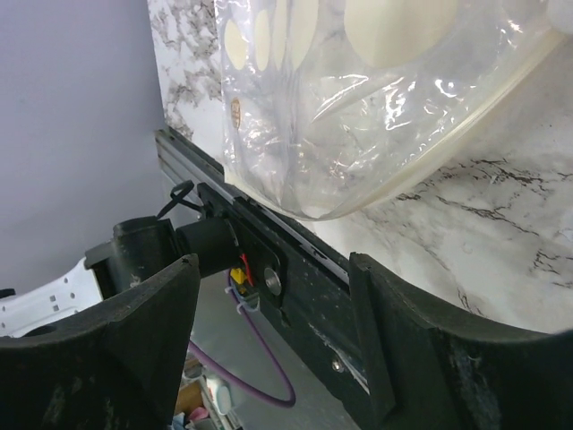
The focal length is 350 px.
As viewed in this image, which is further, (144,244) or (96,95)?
(96,95)

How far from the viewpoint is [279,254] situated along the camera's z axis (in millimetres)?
335

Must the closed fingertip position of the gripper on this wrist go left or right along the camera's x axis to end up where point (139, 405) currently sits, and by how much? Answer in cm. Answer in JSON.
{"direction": "left", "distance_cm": 3.3}

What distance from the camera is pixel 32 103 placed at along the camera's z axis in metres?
0.48

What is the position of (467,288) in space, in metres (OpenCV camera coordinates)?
(0.092, 0.036, 0.180)

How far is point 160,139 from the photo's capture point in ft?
1.91

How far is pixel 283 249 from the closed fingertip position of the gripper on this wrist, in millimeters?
185

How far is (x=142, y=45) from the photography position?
1.711 ft

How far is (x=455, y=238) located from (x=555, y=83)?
8.0 centimetres

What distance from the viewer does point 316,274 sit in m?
0.30

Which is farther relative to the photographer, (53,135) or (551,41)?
(53,135)

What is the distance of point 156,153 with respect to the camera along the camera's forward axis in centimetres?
60.9

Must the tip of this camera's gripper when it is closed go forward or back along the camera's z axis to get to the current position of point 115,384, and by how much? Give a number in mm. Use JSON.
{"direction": "back", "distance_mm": 71}

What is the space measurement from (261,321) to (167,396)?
0.33 metres

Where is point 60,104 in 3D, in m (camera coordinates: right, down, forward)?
(-0.327, -0.162, 0.496)

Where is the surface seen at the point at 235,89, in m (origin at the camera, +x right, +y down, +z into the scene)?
(-0.035, -0.084, 0.230)

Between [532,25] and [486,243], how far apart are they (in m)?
0.09

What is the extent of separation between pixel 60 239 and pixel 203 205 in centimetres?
30.2

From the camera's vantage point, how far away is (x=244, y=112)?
22.1 cm

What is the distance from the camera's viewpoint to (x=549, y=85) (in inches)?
5.00

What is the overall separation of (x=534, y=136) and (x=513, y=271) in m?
0.06

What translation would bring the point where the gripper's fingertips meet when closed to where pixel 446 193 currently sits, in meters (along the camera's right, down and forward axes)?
(0.084, -0.032, 0.026)

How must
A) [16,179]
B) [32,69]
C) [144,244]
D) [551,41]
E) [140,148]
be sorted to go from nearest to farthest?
[551,41] → [144,244] → [32,69] → [16,179] → [140,148]

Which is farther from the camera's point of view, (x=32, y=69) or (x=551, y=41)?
(x=32, y=69)

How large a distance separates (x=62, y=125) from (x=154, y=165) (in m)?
0.15

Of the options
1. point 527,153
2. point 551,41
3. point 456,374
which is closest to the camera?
point 456,374

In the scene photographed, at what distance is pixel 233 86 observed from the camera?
9.14 inches
